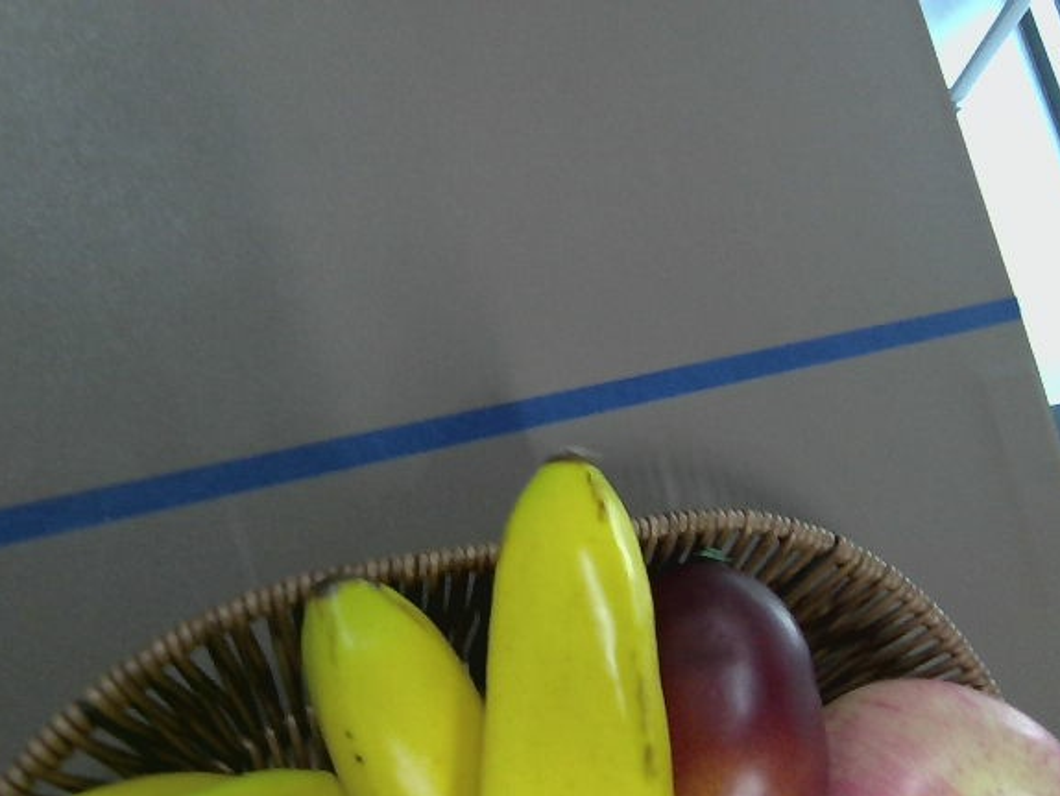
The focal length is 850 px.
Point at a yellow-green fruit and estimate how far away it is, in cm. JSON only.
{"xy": [578, 793], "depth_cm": 17.0}
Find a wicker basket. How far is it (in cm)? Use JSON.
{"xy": [209, 700], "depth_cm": 21.8}
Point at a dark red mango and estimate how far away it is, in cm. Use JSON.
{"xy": [734, 654], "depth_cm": 20.9}
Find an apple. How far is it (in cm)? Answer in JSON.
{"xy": [951, 789], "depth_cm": 20.9}
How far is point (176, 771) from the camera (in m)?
0.217
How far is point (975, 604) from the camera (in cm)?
32.5
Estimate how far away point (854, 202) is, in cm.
34.0
